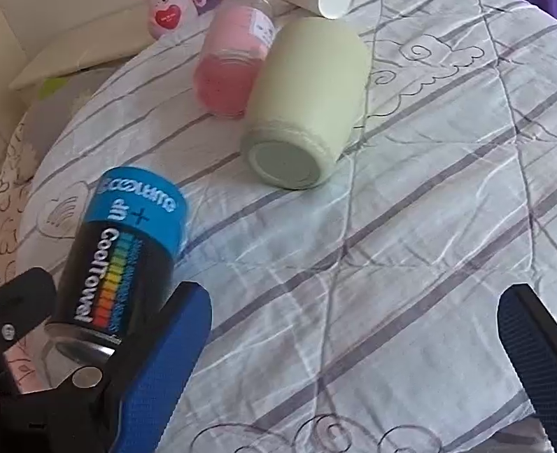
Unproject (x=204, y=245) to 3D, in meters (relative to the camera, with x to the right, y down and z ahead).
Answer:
(-0.048, 0.013, 0.277)

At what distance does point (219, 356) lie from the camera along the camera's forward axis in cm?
22.5

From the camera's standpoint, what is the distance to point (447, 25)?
1.146 ft

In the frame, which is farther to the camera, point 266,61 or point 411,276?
point 266,61

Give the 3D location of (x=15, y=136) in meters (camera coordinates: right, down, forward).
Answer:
(-1.037, -0.306, 1.430)

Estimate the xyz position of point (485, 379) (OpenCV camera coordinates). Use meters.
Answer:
(0.090, 0.072, 0.172)

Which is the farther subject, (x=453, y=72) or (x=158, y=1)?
(x=158, y=1)

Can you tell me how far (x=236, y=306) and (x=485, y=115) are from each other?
20.7 centimetres

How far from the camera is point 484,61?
305 millimetres

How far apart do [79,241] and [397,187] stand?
0.190 m

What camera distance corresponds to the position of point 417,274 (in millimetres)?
213

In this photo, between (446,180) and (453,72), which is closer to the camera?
(446,180)

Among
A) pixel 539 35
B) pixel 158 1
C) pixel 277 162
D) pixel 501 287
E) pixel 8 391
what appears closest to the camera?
pixel 8 391

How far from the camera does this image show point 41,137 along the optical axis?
3.959ft

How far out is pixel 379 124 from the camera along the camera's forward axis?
29.4 cm

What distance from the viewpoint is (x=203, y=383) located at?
218 millimetres

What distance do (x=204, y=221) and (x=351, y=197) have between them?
0.327 feet

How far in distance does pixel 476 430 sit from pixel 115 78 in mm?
517

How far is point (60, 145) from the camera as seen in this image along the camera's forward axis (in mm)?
428

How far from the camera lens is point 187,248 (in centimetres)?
28.1

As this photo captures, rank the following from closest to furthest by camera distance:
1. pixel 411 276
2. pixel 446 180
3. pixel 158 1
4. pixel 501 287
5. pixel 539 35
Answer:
1. pixel 501 287
2. pixel 411 276
3. pixel 446 180
4. pixel 539 35
5. pixel 158 1

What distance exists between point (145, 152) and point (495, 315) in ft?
0.993

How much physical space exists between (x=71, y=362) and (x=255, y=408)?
13.5cm
